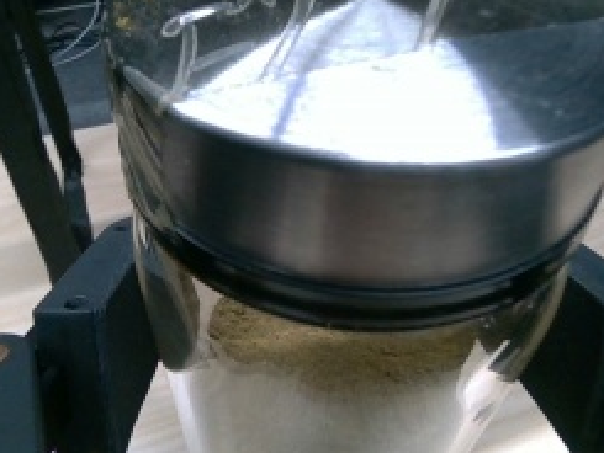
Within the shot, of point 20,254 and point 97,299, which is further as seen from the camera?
point 20,254

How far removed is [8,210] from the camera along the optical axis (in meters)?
0.329

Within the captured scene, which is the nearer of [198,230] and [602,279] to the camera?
[198,230]

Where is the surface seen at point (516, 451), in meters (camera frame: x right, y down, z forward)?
(0.087, 0.091, 0.223)

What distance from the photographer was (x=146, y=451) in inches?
8.72

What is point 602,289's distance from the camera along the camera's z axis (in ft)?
0.250

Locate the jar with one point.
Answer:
(338, 402)

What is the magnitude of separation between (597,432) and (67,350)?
0.242 feet

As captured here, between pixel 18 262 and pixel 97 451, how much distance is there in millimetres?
256

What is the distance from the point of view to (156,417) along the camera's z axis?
0.233 meters

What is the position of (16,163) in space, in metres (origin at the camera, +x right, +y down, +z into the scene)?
(-0.091, -0.020, 0.165)

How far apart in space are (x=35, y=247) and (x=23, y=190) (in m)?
0.146

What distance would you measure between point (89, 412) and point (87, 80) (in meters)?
1.808

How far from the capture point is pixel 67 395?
72mm

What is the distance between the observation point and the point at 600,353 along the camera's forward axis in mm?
74

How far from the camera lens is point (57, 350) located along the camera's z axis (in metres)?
0.070

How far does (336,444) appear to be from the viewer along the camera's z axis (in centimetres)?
7.1
